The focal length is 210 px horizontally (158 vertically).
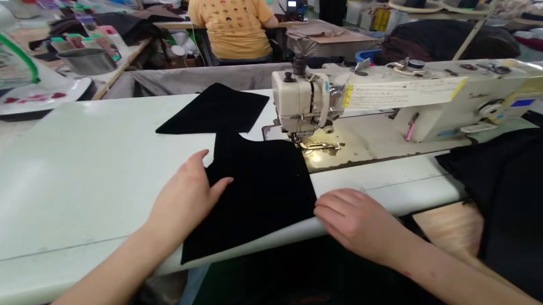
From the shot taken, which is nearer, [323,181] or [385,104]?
[385,104]

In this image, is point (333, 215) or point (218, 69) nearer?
point (333, 215)

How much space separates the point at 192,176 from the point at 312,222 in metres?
0.202

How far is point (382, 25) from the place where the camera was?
3342mm

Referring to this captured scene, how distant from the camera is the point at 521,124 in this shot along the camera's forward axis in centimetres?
44.1

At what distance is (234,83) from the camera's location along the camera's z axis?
0.993m

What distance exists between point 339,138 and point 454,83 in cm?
25.8

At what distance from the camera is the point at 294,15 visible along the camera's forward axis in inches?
57.35

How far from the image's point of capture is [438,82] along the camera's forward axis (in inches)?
10.40

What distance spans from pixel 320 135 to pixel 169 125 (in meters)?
0.347

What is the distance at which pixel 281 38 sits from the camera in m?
1.787

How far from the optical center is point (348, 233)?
0.915ft

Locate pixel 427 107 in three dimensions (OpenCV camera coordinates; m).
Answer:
(0.312, -0.114, 0.357)

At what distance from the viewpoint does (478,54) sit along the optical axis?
0.650 metres

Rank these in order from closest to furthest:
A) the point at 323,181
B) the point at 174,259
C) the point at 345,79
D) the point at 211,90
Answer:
1. the point at 345,79
2. the point at 174,259
3. the point at 323,181
4. the point at 211,90

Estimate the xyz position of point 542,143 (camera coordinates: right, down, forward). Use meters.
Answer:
(0.531, -0.014, 0.324)

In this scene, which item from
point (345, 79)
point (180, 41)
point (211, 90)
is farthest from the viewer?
point (180, 41)

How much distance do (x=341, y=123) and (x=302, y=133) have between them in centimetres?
17.2

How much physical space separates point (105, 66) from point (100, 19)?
1.769 feet

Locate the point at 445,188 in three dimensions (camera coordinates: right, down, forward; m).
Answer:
(0.327, 0.093, 0.367)

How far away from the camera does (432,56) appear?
65.3 cm

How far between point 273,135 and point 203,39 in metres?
1.834
